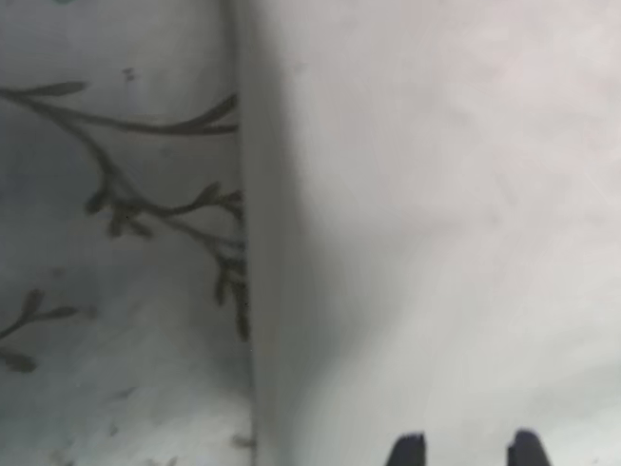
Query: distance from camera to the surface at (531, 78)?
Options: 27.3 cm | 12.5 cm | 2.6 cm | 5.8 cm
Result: 12.5 cm
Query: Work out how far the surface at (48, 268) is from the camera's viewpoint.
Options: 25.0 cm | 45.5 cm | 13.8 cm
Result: 13.8 cm
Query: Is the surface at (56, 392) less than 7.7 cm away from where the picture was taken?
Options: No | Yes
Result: No
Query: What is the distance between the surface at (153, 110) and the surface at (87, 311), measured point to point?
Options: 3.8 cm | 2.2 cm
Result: 3.8 cm
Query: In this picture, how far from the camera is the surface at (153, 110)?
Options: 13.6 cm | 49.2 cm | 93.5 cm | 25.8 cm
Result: 13.6 cm
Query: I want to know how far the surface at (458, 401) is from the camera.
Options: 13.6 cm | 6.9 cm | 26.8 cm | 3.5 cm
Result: 13.6 cm
